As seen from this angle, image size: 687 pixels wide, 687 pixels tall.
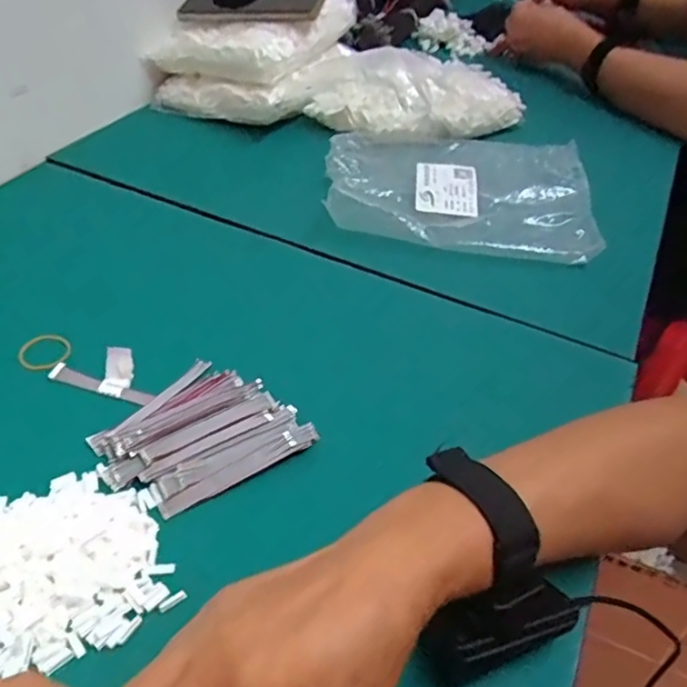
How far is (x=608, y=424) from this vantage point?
332mm

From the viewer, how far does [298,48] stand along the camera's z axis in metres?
0.687

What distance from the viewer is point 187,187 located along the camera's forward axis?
72.4 cm

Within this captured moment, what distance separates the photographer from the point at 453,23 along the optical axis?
97.4 centimetres

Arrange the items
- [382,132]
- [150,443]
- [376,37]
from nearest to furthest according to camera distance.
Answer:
[150,443] → [382,132] → [376,37]

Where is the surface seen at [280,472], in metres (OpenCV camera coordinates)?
(-0.039, 0.080, 0.371)

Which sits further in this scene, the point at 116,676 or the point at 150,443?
the point at 150,443

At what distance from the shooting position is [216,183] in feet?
2.344

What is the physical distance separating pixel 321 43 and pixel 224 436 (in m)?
0.542

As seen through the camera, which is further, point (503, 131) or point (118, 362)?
point (503, 131)

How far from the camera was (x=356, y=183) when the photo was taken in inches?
22.81

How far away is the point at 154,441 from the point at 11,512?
0.083 meters

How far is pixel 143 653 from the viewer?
29.6 cm

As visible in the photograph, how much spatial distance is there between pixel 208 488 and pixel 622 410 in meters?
0.245

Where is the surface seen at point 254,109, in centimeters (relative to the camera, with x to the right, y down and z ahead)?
(-10.0, -26.4, 67.6)

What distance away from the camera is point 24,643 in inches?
11.28

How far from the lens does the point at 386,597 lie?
0.238 metres

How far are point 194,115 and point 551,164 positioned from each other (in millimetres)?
412

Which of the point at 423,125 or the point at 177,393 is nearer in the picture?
the point at 177,393

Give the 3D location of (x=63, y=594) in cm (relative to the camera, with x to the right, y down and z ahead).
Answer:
(-14.2, 12.7, 30.3)

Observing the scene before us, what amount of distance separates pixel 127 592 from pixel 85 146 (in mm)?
575

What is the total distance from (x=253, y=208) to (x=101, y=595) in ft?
1.639

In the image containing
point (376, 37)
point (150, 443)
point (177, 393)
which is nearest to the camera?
point (150, 443)
